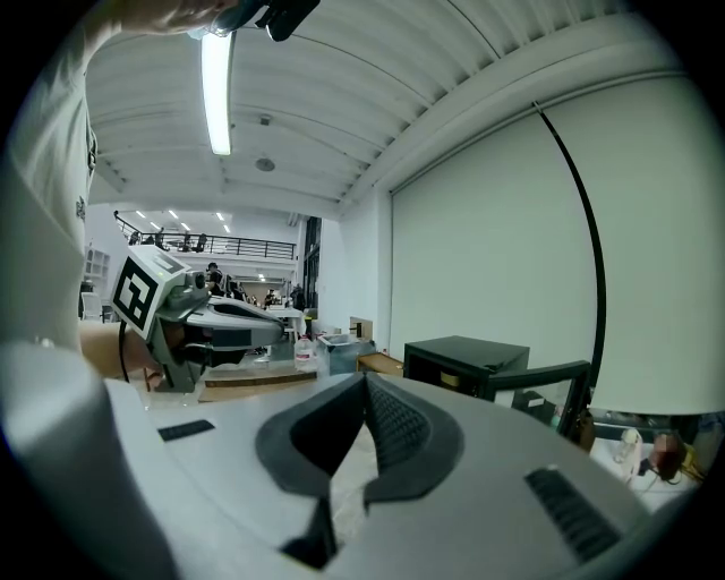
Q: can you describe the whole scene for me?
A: it's a fisheye view inside a bright white room with a ribbed ceiling and a long light. a grey gripper fills the front, with another gripper device held on the left and a black box-shaped appliance on the right. further back there's an upper level with a railing and some people in the distance.
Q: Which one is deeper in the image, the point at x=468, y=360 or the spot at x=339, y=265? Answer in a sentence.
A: The spot at x=339, y=265 is farther.
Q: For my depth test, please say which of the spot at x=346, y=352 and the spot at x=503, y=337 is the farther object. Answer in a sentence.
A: I'd go with the spot at x=346, y=352.
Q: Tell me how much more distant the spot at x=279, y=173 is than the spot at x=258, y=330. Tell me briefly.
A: Around 183 cm, I think.
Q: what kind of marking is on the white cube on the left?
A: a black and white square tag pattern
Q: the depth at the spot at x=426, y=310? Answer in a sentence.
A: It's roughly 153 cm from the lens.
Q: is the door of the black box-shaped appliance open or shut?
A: the door is open.
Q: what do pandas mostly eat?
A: pandas mostly eat bamboo.
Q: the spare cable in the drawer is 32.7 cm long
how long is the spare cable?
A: 32.7 cm
